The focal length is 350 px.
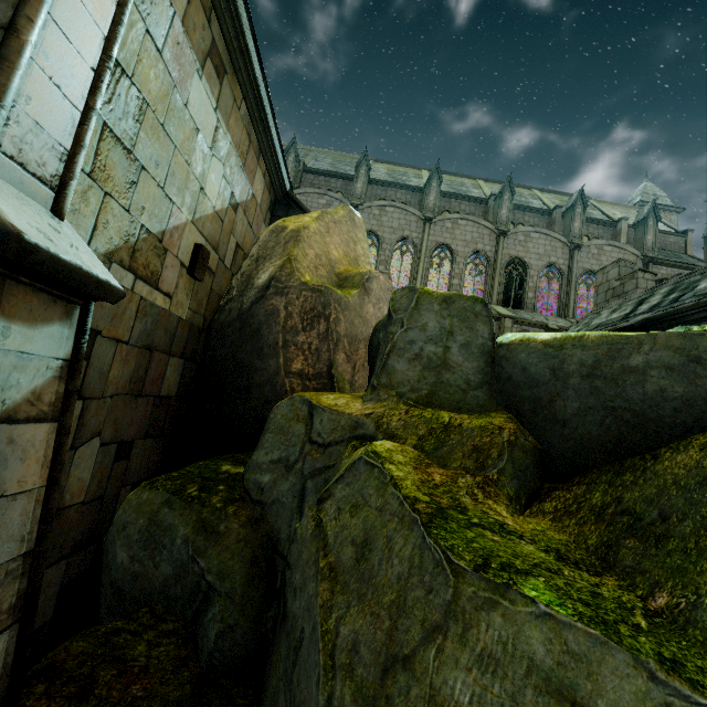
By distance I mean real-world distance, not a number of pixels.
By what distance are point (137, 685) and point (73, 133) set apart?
11.4ft

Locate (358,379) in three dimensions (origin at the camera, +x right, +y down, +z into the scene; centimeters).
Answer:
(7, 37, 502)

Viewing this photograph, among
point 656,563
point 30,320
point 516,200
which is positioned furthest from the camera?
point 516,200

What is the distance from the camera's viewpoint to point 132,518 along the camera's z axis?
10.6ft

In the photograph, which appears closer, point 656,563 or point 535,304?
point 656,563

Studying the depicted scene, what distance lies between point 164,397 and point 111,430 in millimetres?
1143

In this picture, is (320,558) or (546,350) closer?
(320,558)

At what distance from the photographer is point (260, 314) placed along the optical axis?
15.4 ft

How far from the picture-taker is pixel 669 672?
3.36 ft

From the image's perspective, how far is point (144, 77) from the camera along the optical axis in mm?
3826

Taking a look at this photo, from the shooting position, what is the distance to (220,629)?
2434 millimetres

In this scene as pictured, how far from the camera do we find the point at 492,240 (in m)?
28.6

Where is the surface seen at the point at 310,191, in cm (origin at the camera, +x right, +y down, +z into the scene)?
(-347, -1319, 2881)

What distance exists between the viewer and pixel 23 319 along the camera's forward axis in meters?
1.83

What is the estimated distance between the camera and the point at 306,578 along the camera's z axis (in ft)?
6.72

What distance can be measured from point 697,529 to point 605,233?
3980cm

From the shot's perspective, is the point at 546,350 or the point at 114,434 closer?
the point at 546,350

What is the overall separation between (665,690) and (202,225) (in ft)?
21.3

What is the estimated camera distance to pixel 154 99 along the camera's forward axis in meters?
4.04

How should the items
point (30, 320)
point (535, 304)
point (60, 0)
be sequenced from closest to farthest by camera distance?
point (30, 320), point (60, 0), point (535, 304)

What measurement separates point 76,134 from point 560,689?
11.9ft

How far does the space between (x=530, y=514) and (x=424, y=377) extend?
1.16 m

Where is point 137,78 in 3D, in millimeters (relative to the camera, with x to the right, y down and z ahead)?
(-2281, -2900, 3734)
